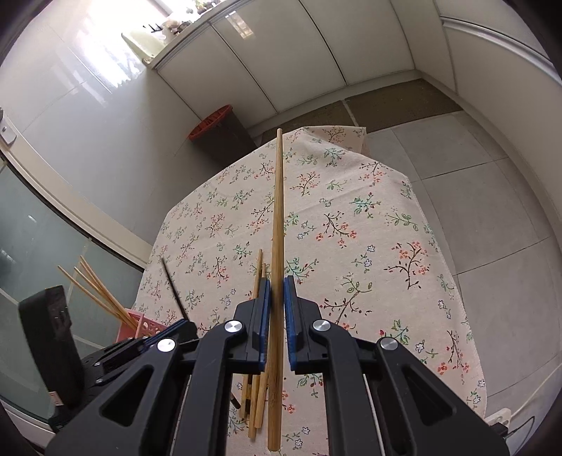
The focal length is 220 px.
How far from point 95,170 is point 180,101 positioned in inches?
26.61

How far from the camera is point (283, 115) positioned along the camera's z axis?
1060mm

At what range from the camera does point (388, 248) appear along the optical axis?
223 millimetres

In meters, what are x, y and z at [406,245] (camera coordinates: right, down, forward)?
(0.146, 0.014, 0.212)

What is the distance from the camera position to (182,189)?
2.908 ft

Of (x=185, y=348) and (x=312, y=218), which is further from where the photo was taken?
(x=312, y=218)

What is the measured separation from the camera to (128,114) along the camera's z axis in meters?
0.655

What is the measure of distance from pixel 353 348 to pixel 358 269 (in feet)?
0.584

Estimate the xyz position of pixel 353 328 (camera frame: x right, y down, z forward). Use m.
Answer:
(0.079, 0.099, 0.197)

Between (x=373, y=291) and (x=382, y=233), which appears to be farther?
(x=382, y=233)

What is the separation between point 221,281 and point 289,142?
308 mm

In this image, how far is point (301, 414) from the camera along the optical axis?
0.549 ft

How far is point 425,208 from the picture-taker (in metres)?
0.475

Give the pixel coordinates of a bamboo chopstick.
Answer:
(278, 210)

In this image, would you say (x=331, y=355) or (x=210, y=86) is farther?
(x=210, y=86)

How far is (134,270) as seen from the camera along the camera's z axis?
1.723 ft

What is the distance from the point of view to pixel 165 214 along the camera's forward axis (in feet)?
2.559

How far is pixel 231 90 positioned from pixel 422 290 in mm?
1163
